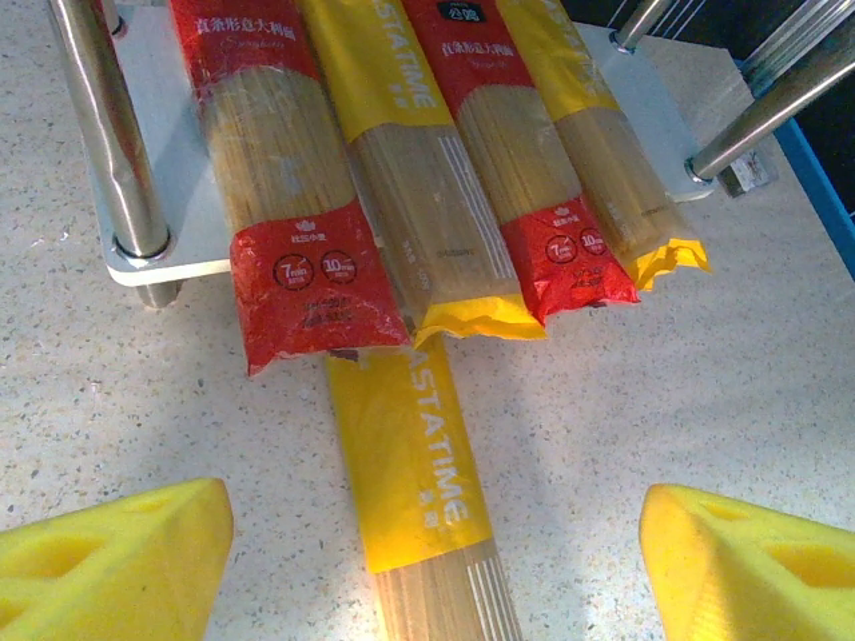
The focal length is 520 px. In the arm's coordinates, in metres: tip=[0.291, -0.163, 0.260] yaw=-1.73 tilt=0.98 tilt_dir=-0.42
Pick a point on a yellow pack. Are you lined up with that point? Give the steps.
Yellow pack: at (401, 468)
Going straight down, the gripper lands at: (285, 552)
Error right in the image ≈ 0.061 m
Error up in the image ≈ 0.048 m
Image right, in the arm's axes = (cos(yaw), sin(yaw)) = (cos(-1.73), sin(-1.73)) = (-0.159, -0.987)
Image up, in the arm's axes = (-sin(yaw), cos(yaw)) = (0.987, -0.159)
Move = error right · image right + error up · image up = 0.061 · (-0.159, -0.987) + 0.048 · (0.987, -0.159) = (0.038, -0.068) m
Target = tip + move = (0.291, -0.163) + (0.038, -0.068) = (0.329, -0.231) m
Length of the move = √(0.038² + (-0.068)²) = 0.078 m
Lined up (within 0.02 m)? 0.078 ≥ 0.02, so no
